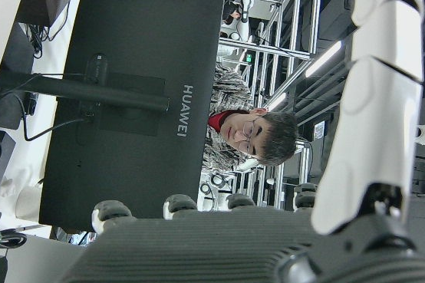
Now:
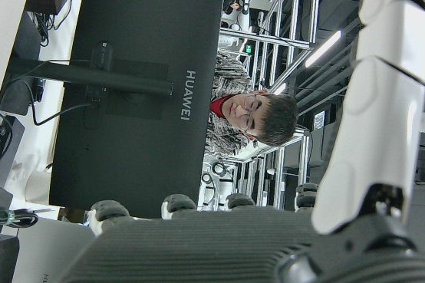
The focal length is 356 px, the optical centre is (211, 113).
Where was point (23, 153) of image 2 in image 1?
[13, 168]
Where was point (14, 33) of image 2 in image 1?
[3, 46]
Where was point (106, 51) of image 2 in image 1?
[101, 65]
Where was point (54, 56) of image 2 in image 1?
[48, 68]
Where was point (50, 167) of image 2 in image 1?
[41, 183]
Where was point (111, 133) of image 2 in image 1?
[105, 150]
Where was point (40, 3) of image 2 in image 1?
[32, 14]
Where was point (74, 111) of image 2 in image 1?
[67, 126]
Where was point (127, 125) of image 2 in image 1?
[122, 141]
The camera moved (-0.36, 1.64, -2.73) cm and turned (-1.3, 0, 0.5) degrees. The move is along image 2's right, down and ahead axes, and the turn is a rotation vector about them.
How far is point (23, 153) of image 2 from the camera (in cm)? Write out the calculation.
Same point in image 1: (13, 168)
Lens distortion: small
Corrected for the turn = (13, 168) rotated by (1.3, 0, -0.5) degrees = (14, 161)
Disparity in x = 14 - 23 = -9 px, too small to triangulate
Estimated depth: about 84.0 cm
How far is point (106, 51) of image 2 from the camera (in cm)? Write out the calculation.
Same point in image 1: (101, 65)
Lens distortion: small
Corrected for the turn = (101, 65) rotated by (1.3, 0, -0.5) degrees = (100, 58)
Disparity in y = 58 - 51 = 7 px, too small to triangulate
Estimated depth: about 77.2 cm
